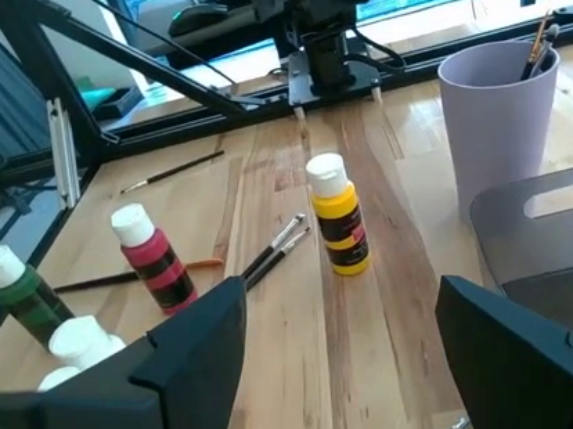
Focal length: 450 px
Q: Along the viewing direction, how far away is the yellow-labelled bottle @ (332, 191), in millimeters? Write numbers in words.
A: Three hundred thirteen millimetres.
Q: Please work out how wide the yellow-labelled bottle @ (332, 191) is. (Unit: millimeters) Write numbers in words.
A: Thirty-one millimetres.
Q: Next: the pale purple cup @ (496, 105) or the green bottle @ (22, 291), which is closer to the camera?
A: The pale purple cup.
